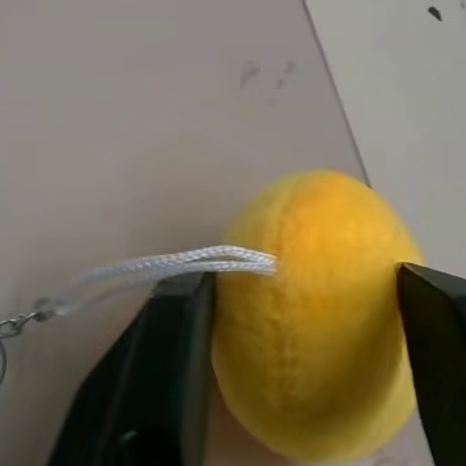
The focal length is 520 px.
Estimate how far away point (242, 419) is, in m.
0.101
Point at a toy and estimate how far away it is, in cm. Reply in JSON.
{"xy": [308, 354], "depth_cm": 9.3}
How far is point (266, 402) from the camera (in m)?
0.095
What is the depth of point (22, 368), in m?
0.098
